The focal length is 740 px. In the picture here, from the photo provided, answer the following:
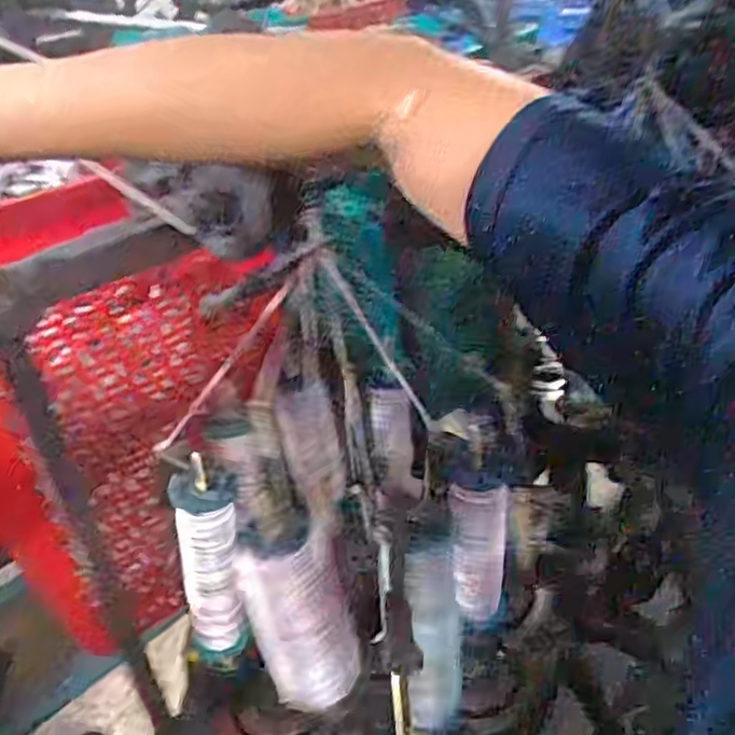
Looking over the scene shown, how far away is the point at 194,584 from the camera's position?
1.745ft

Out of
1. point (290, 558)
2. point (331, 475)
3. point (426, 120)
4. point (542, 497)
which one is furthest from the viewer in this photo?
point (331, 475)

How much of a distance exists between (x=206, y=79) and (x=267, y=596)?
29.9 centimetres

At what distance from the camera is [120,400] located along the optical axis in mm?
645

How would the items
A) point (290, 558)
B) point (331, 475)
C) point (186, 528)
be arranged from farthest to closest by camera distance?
point (331, 475) > point (186, 528) > point (290, 558)

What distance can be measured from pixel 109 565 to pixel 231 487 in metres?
0.289

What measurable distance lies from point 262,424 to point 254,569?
0.146m

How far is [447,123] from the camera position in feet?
1.002

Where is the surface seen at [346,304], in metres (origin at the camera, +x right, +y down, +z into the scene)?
(-0.014, -0.041, 0.482)

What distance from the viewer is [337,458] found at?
0.671 meters

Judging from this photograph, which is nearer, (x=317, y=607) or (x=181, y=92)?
(x=181, y=92)

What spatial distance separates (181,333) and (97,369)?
0.083 metres

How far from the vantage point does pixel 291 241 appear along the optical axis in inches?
18.63

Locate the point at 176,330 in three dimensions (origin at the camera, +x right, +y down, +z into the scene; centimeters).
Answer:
(-17.3, -3.4, 66.8)

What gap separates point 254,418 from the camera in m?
0.565

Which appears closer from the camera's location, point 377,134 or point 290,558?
point 377,134

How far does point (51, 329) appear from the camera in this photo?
1.948 ft

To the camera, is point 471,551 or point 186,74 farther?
point 471,551

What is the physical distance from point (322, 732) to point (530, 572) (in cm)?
20.6

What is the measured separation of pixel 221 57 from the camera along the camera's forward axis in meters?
0.328

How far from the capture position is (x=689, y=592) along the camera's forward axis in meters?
0.606

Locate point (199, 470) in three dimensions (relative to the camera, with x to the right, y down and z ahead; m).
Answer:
(-0.114, 0.070, 0.501)

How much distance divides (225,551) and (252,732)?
0.141 metres
